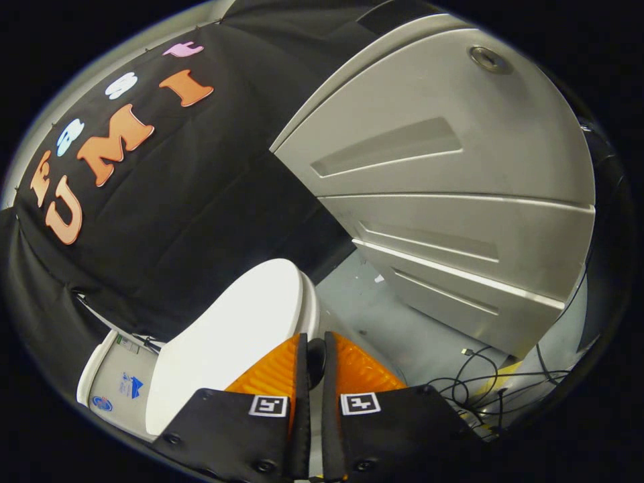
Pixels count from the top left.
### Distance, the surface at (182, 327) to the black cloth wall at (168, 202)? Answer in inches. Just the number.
38.2

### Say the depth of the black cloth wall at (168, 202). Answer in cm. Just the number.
78.5

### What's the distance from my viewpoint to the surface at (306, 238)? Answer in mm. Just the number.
1177

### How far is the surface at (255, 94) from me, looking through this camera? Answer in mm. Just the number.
704

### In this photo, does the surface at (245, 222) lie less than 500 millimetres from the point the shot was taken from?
no

